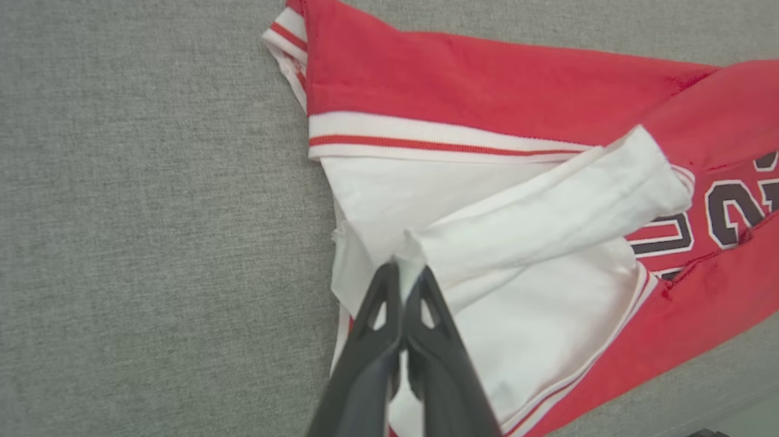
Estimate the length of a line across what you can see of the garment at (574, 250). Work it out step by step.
Actual span ≈ 19.5 cm
Opposite edges: (549, 431), (603, 53)
Span in pixels = sqrt((603 - 549)^2 + (431 - 53)^2) = 382 px
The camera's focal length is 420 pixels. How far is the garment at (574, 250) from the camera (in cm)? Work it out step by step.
Depth = focal length * actual span / span in pixels = 420 * 19.5 / 382 = 21.4 cm
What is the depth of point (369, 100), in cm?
17.8
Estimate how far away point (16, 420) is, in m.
0.128
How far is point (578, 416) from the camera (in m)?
0.193
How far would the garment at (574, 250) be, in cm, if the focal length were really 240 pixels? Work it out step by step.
Depth = focal length * actual span / span in pixels = 240 * 19.5 / 382 = 12.3 cm
